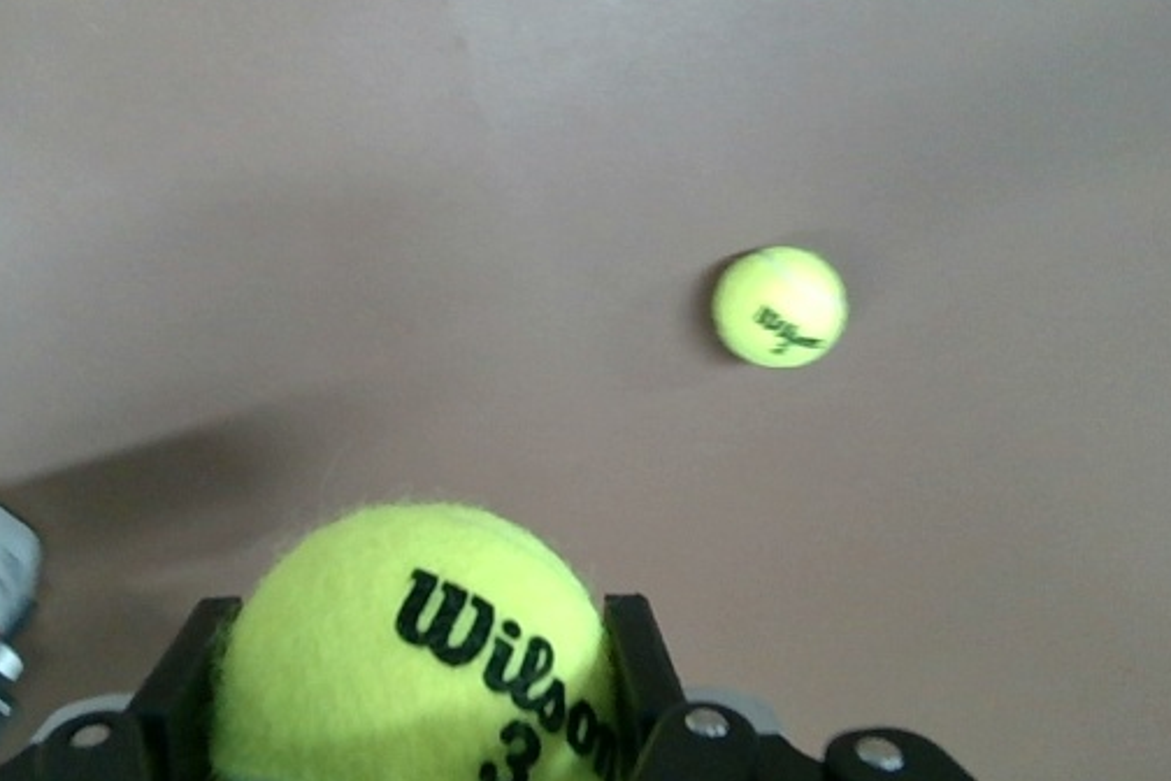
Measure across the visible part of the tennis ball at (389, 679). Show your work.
Physical span ~ 5.8 cm
Edges: (214, 679), (616, 679)
Span in the image = 616 - 214 = 402 px
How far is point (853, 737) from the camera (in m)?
0.108
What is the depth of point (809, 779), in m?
0.107
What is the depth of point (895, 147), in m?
0.525
